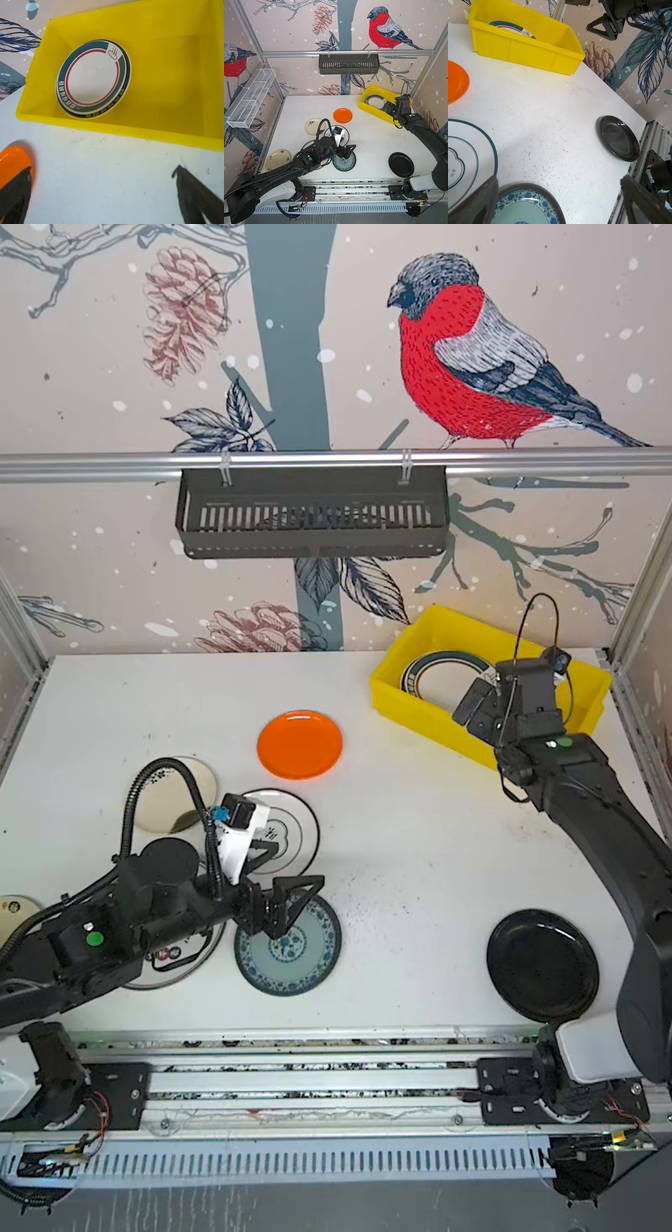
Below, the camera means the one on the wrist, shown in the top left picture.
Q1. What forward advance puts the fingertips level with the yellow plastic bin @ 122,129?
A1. I'd say 10.4 cm.

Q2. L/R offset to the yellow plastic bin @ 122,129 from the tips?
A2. Approximately 2.5 cm to the right.

